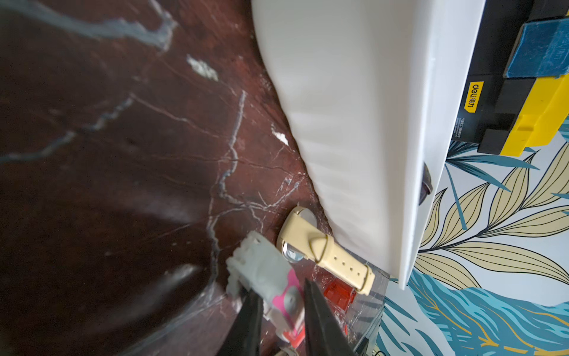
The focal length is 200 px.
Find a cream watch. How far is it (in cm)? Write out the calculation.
Pixel: (313, 245)
Edges: (285, 221), (360, 293)
Size in pixels = √((360 − 285)² + (293 − 221)²) = 104 px
Actual size ≈ 6.7 cm
Depth = focal length × actual size / size in pixels = 200 × 6.7 / 104 = 12.9 cm
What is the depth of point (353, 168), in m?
0.09
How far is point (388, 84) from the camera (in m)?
0.05
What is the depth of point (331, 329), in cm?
6.6
